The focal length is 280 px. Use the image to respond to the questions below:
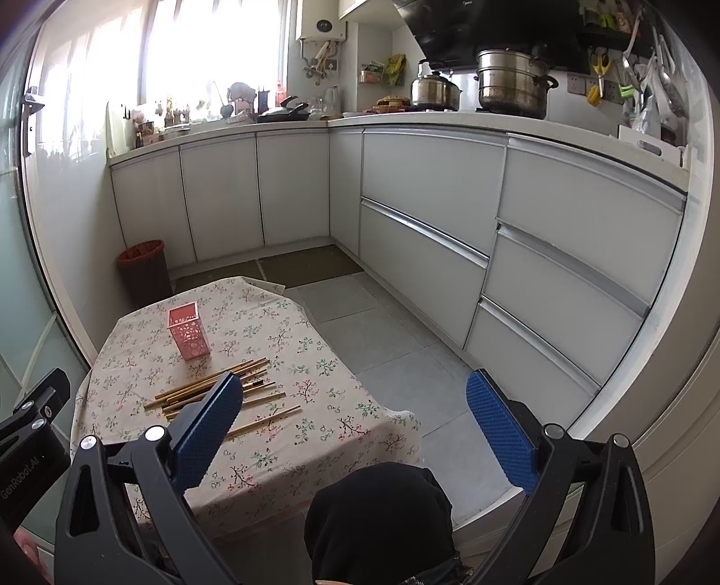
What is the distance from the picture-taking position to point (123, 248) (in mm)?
1058

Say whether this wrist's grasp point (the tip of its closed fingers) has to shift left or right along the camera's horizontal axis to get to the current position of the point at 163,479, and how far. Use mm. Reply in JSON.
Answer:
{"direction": "left", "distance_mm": 48}

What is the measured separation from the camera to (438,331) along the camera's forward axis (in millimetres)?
1011

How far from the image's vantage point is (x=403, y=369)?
0.901 metres

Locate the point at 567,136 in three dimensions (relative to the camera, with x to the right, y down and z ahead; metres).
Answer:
(0.414, -0.315, 0.350)

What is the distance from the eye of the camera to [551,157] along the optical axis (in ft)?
1.335

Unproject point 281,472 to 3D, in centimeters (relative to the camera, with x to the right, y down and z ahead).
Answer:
(-11.4, 27.0, 35.6)

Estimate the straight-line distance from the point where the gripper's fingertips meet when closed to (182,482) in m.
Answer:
0.091

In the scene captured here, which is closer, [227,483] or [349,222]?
[227,483]

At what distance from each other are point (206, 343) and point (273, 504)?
37.0 cm

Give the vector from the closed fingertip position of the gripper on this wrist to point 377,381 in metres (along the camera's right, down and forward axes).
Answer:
(0.069, 0.230, 0.726)

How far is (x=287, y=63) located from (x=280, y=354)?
1983mm

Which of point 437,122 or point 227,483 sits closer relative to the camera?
point 227,483

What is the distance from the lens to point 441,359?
93.4 centimetres

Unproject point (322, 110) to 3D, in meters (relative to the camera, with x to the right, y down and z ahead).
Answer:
(-0.210, -1.221, 1.503)

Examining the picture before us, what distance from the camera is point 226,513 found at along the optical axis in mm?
309

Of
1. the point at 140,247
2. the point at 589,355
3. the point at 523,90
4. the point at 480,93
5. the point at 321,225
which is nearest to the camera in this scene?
the point at 589,355

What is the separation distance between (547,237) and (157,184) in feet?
5.174

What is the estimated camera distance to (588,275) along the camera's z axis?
1.354 ft

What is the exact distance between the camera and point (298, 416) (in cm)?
45.2

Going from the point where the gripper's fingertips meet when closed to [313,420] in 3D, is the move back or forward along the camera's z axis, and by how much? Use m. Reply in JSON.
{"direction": "forward", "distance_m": 0.316}

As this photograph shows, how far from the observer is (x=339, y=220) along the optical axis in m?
1.502

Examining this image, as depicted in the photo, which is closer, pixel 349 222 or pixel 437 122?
pixel 437 122

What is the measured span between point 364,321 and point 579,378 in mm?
814

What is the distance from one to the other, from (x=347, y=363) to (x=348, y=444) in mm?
507

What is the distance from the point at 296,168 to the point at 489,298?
3.897 ft

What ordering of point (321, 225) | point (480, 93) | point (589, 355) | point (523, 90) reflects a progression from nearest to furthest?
point (589, 355) → point (523, 90) → point (480, 93) → point (321, 225)
